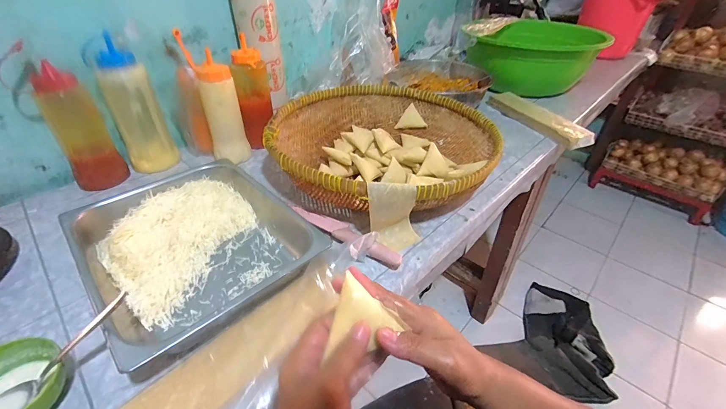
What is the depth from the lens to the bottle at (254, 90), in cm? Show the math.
Edges: (239, 33), (263, 134)
Physical size across the view ≈ 22.4 cm
Apparent size = √((263 − 239)² + (134 − 33)²) = 104 px
Focal length ≈ 340 px
Depth = focal length × physical size / apparent size = 340 × 22.4 / 104 = 73.2 cm
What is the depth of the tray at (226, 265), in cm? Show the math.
Edges: (103, 329), (331, 241)
Physical size across the view ≈ 35.3 cm
Apparent size = √((331 − 103)² + (329 − 241)²) = 244 px
Depth = focal length × physical size / apparent size = 340 × 35.3 / 244 = 49.2 cm
